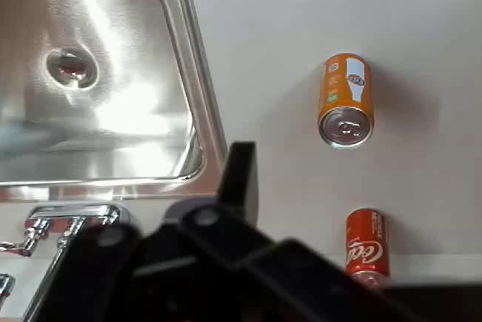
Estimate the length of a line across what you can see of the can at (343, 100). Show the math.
Real size ≈ 5.2 cm
Edges: (319, 100), (371, 100)
Apparent size = 371 - 319 = 52 px
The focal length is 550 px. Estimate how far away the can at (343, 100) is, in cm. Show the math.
Distance from the camera = focal length · real size / apparent size = 550 · 5.2 / 52 = 55.0 cm
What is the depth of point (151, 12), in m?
0.627
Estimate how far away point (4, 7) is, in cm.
66.1
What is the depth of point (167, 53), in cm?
65.9
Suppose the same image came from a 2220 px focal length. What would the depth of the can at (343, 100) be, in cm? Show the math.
Distance from the camera = focal length · real size / apparent size = 2220 · 5.2 / 52 = 222.0 cm
